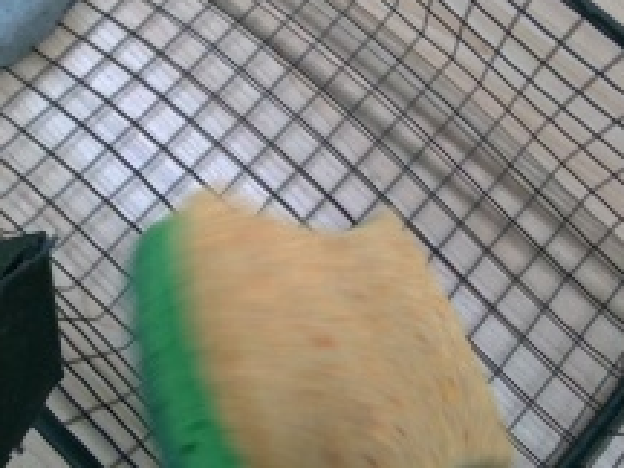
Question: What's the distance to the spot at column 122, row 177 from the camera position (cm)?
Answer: The camera is 20.5 cm from the spot at column 122, row 177.

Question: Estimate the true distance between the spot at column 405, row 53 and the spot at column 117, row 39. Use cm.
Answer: Just about 10.1 cm.

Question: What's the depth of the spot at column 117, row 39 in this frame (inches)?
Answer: 8.5 in, roughly.

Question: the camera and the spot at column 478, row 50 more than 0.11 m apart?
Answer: Yes.

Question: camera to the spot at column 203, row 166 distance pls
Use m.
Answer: It's roughly 0.207 m from the lens.

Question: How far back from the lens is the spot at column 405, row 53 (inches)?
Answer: Approximately 8.5 in.

